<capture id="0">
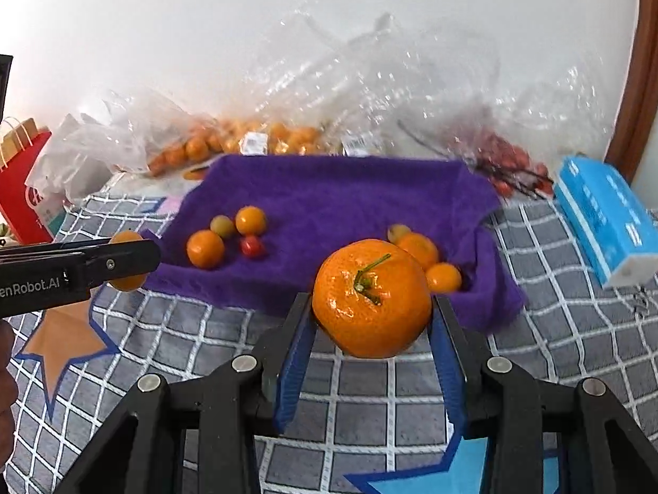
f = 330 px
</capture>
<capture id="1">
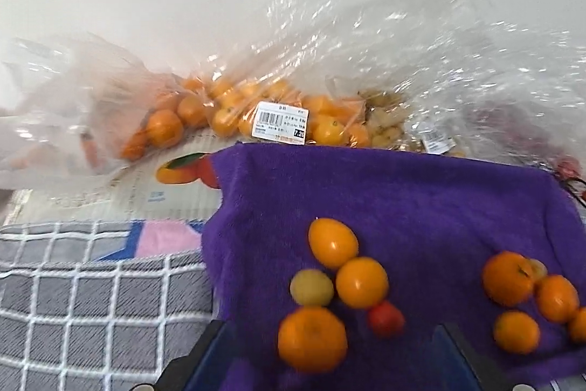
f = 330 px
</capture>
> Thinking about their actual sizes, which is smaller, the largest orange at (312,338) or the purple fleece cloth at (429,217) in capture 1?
largest orange
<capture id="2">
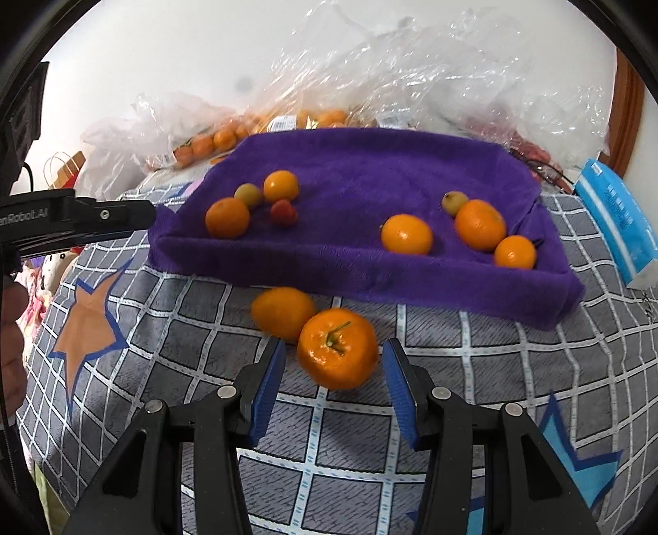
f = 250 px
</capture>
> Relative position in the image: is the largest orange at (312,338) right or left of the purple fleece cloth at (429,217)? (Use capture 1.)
left
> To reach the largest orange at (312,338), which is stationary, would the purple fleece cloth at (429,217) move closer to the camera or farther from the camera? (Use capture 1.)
closer
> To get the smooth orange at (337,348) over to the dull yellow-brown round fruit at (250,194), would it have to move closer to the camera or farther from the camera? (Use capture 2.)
farther
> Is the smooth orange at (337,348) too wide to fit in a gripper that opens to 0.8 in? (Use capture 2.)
Yes
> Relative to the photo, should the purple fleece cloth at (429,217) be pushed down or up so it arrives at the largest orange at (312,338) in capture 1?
down
